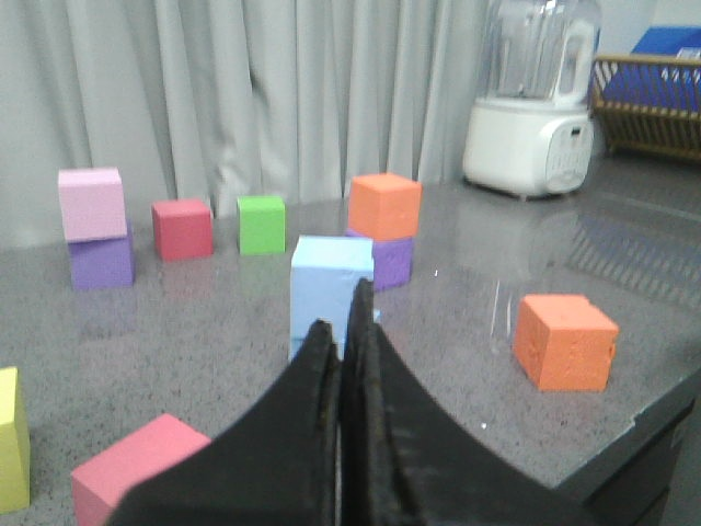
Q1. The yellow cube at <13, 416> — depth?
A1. Approx. 12.1 in

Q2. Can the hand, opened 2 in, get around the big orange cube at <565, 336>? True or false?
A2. False

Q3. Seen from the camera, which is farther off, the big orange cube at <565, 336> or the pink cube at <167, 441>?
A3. The big orange cube

